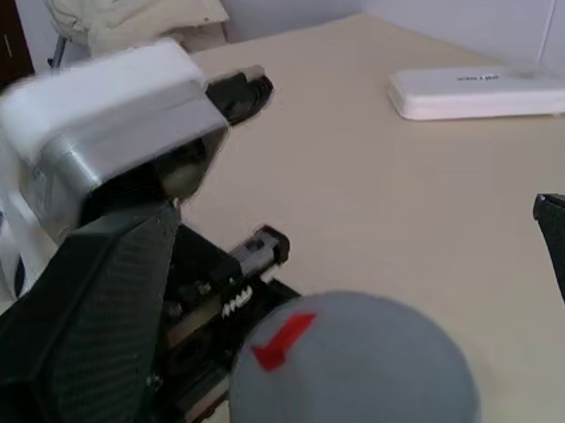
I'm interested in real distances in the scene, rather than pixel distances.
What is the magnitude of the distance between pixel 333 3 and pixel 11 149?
0.871 metres

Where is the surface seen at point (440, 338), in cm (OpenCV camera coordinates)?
(4.4, 3.6, 14.5)

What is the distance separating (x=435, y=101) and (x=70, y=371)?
49.3 centimetres

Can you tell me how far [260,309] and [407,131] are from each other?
1.256 ft

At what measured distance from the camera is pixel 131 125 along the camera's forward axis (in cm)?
10.7

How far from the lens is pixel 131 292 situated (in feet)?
0.264

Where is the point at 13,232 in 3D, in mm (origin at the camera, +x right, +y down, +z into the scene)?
(-74, 6, 149)

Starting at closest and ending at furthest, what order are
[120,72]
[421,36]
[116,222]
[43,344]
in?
[43,344] < [116,222] < [120,72] < [421,36]

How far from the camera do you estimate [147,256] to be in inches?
3.47

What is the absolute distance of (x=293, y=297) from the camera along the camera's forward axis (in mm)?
171

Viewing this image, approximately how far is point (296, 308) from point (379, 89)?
48.7 cm

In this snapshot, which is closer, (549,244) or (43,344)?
(43,344)

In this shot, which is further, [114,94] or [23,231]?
[23,231]

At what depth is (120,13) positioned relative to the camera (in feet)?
3.462

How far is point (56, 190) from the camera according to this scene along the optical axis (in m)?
0.110

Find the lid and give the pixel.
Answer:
(354,385)

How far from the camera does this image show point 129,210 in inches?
4.08

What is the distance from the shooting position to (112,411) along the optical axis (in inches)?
2.90
